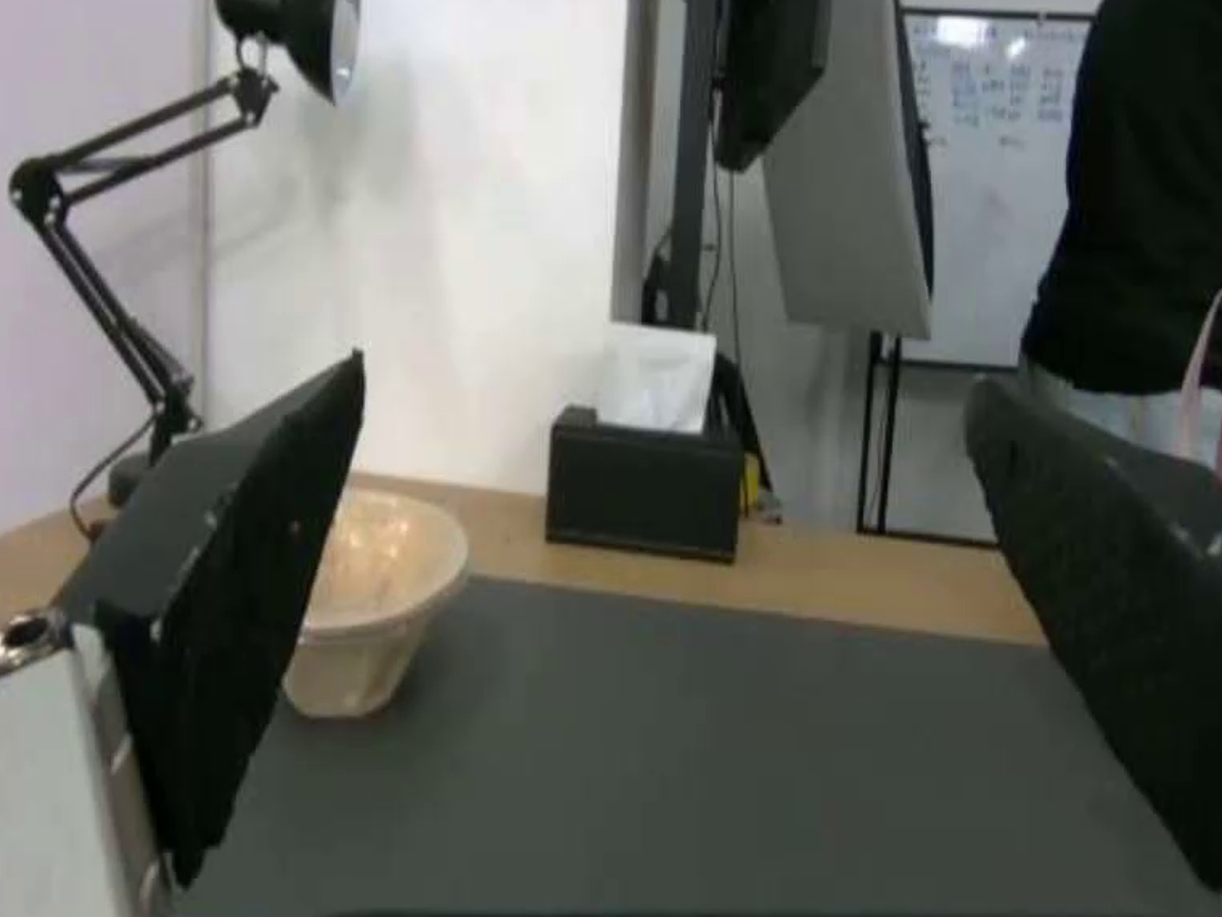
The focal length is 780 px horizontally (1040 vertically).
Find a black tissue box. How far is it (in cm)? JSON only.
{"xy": [653, 493], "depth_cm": 79.5}
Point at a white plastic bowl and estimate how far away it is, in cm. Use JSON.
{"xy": [396, 552], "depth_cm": 59.5}
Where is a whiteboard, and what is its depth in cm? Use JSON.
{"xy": [991, 74], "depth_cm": 259.0}
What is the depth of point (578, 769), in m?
0.450
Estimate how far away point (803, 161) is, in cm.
200.3
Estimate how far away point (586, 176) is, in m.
0.944
